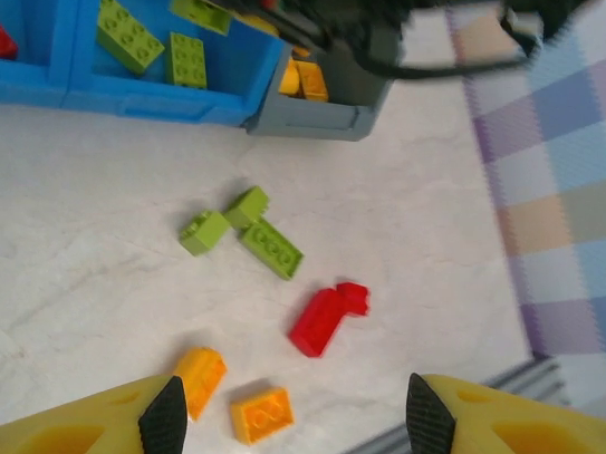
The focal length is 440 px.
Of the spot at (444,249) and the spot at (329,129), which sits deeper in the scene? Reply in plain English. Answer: It would be the spot at (444,249).
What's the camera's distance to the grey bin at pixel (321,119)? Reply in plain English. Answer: The grey bin at pixel (321,119) sits about 0.443 meters away.
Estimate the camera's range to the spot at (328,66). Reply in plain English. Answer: 0.521 meters from the camera.
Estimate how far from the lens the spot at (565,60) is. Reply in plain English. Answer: 0.707 meters or so.
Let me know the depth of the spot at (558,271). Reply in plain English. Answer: It's about 0.730 meters away.
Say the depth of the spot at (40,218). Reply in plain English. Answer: The spot at (40,218) sits about 0.311 meters away.
